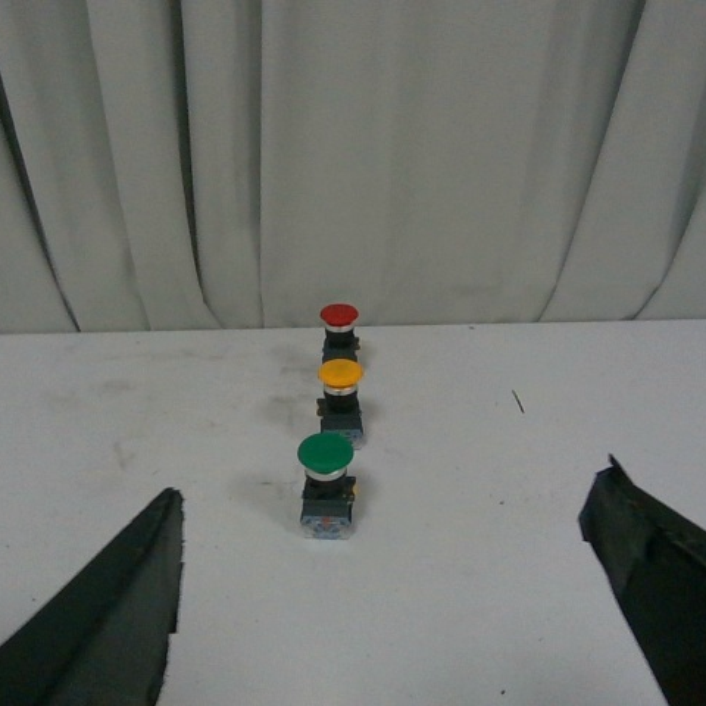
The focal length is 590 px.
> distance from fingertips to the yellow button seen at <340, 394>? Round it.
38 cm, roughly.
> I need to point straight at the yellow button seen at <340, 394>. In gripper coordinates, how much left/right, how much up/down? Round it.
Shift 1 cm right and 20 cm down.
